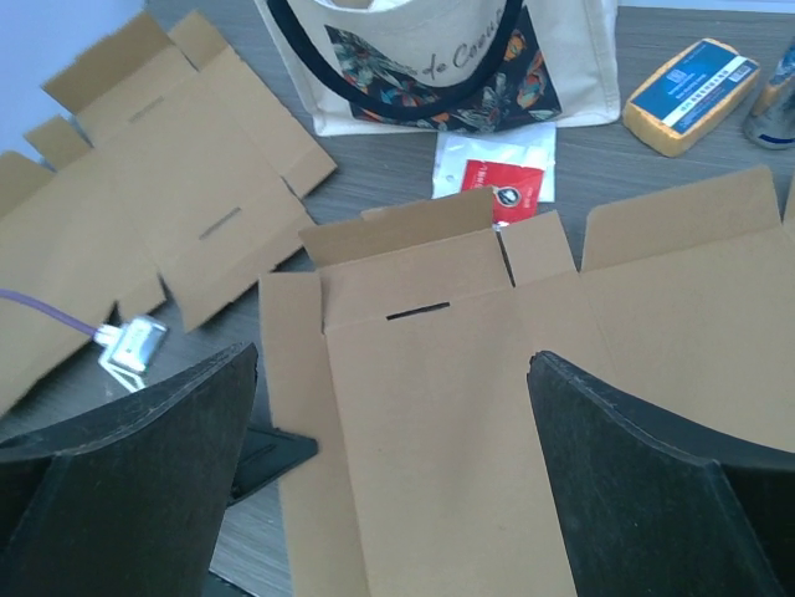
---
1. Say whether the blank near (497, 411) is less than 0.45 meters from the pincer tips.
Yes.
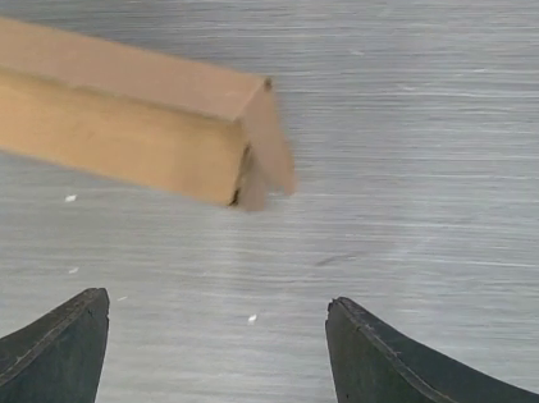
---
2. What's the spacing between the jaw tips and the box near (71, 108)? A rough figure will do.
Around 0.13 meters.
